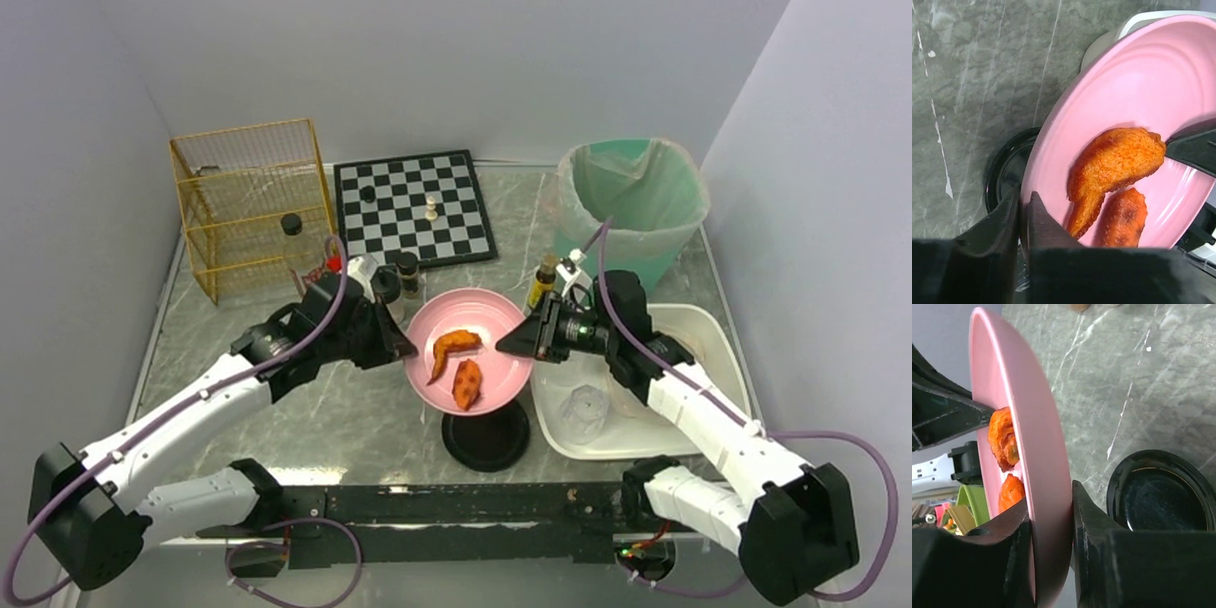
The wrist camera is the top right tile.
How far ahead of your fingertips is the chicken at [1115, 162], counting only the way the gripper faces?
~1.9cm
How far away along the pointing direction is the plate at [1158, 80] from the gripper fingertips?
~6.9cm
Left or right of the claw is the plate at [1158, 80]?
right
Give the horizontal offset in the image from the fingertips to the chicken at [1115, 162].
5.2cm right
